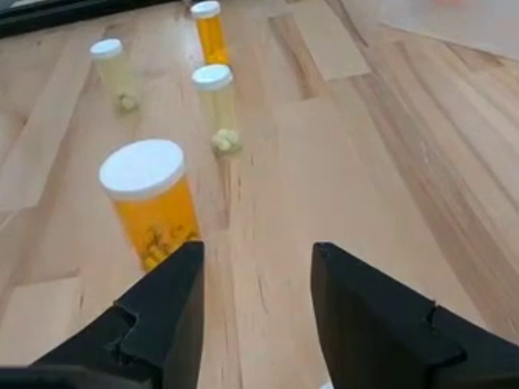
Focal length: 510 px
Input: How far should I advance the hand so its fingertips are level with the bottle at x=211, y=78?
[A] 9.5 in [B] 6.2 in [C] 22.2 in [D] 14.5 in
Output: [A]
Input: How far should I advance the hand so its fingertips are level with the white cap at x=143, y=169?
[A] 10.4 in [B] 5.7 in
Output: [B]
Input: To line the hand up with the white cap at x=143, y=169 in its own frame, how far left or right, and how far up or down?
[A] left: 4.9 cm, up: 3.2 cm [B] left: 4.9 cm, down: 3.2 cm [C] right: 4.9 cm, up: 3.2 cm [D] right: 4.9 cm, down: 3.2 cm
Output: [B]
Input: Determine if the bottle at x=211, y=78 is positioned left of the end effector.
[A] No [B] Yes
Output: [B]
